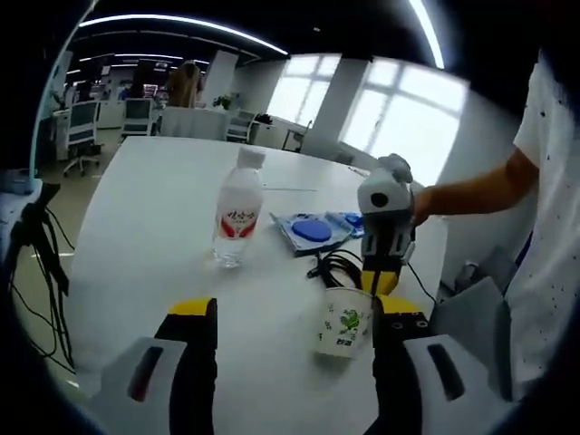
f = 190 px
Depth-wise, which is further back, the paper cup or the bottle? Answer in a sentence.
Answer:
The bottle is the farther one.
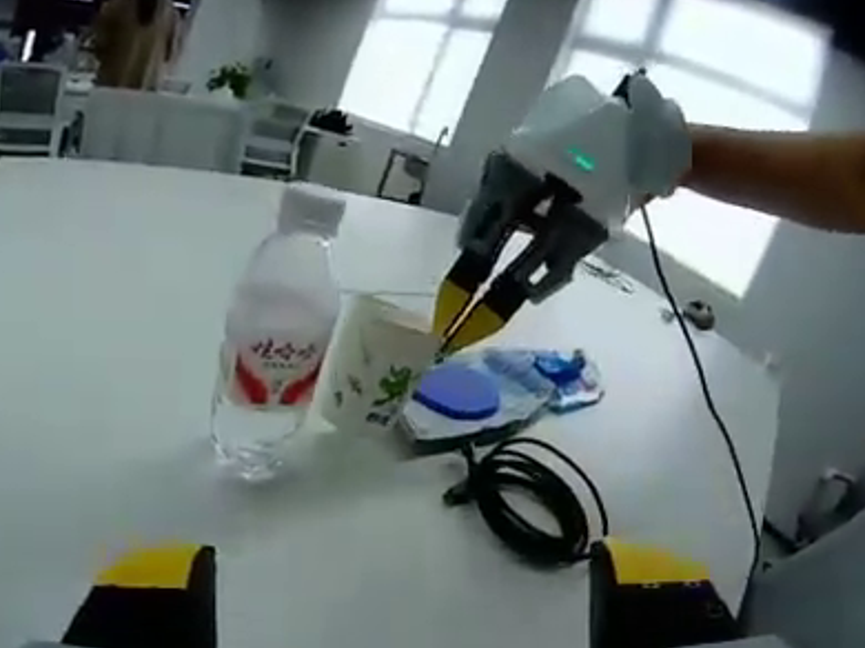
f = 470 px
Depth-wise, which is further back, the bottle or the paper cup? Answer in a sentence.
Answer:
The paper cup is the farther one.
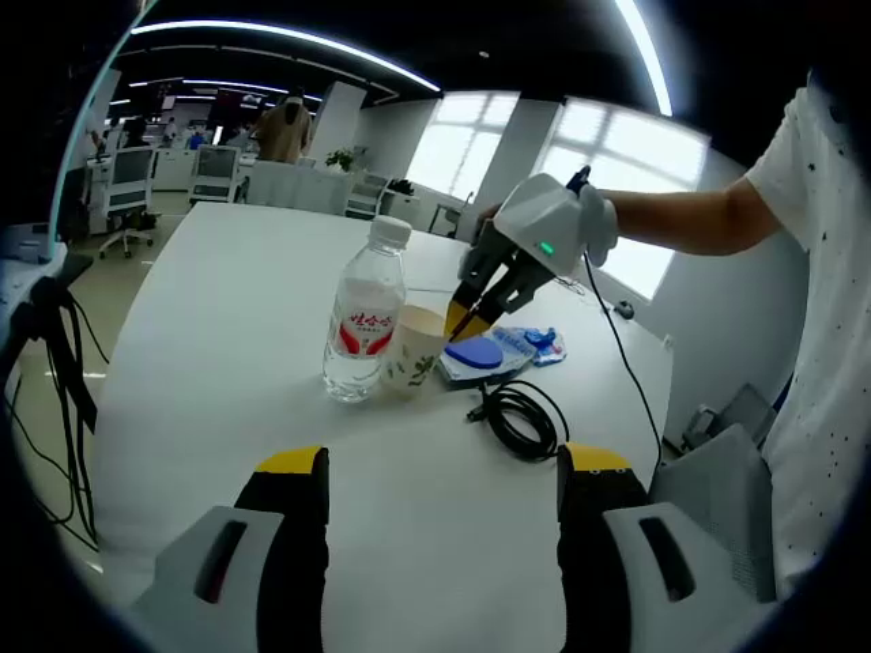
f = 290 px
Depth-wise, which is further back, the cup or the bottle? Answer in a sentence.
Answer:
The cup is the farther one.
